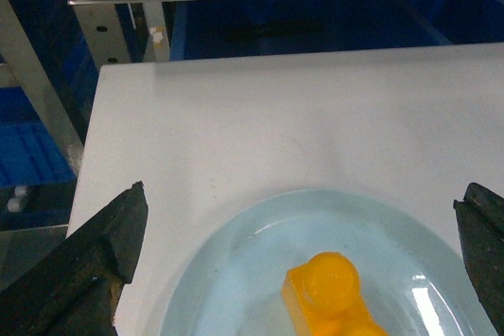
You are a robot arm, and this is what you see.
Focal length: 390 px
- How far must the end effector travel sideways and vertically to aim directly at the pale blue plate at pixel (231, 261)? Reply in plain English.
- Translate 2.9 centimeters left and 11.7 centimeters down.
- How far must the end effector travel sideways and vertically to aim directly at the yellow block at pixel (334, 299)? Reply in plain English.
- Translate 2.0 centimeters right and 8.0 centimeters down.
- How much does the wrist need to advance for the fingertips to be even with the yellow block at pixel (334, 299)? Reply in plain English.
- 2.7 centimeters along the approach axis.
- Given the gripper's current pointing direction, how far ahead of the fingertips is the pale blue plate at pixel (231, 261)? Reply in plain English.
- The pale blue plate at pixel (231, 261): 7.7 centimeters.
